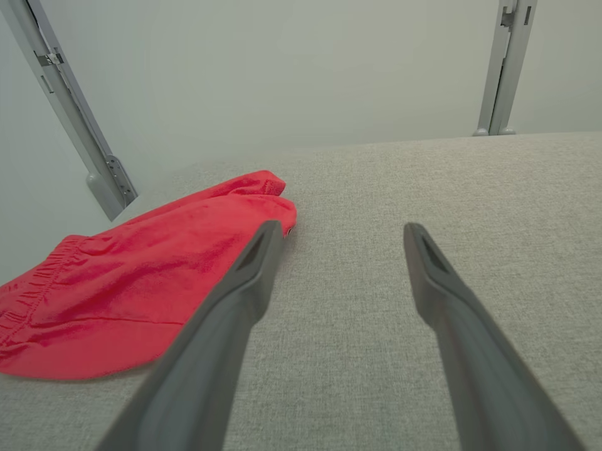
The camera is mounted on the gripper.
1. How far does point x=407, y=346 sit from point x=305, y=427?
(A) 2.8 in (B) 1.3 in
A
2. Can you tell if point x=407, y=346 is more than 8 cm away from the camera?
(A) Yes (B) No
A
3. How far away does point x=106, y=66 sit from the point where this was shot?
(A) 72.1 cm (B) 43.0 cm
A
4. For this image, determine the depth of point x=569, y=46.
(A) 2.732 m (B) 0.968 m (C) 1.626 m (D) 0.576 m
D
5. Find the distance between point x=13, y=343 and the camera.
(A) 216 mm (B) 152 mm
A
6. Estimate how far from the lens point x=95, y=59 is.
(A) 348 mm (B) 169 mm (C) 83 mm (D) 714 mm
D
